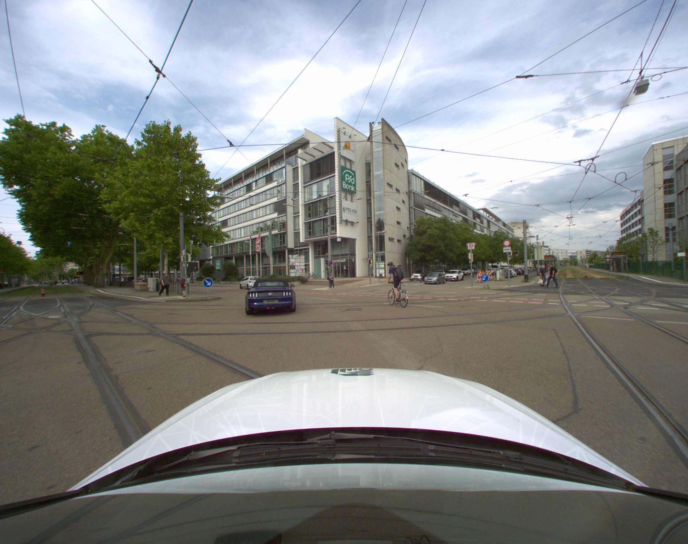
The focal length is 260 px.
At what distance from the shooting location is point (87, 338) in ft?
22.3

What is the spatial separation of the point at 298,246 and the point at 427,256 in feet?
79.2

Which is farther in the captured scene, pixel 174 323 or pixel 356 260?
pixel 356 260

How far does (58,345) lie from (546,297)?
18062mm

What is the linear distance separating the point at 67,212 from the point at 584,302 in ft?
158

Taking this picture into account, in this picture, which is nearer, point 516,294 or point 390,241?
point 516,294

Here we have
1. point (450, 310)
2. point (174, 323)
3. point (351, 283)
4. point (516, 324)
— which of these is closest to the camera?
point (516, 324)

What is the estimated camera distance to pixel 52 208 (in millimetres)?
28651

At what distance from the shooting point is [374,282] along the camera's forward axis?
116 feet

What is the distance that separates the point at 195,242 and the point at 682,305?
3207cm

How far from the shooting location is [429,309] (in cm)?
999

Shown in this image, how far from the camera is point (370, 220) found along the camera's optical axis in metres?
44.6

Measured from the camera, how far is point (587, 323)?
22.0 ft

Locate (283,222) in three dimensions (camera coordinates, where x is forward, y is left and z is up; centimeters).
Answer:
(5380, 1375, 984)

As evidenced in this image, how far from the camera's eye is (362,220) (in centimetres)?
4381

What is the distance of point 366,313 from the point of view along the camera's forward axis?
30.6ft

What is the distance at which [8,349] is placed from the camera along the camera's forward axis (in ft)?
18.6

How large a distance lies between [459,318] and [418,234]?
125 feet

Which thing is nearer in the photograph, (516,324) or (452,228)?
(516,324)

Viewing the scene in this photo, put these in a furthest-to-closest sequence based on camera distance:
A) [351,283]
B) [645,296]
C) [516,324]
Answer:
1. [351,283]
2. [645,296]
3. [516,324]

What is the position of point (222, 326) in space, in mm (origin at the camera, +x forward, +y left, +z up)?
(7682, 3777, -1641)

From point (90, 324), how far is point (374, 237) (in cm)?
3537

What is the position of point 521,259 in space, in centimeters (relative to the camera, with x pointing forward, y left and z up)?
(4690, -3139, 189)
